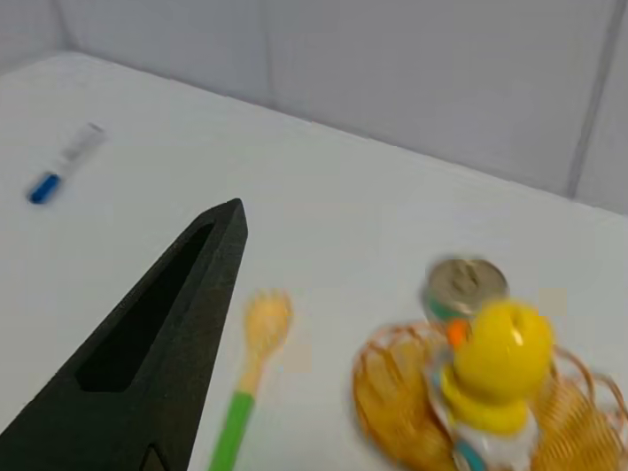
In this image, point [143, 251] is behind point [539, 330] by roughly 28 centimeters.
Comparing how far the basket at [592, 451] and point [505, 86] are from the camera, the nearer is the basket at [592, 451].
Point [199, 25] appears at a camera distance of 78 centimeters.
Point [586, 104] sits 53 centimeters from the camera.
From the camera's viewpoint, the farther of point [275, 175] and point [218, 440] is point [275, 175].
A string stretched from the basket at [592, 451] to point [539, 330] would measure 11 centimeters.
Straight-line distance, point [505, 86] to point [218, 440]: 43 centimeters.
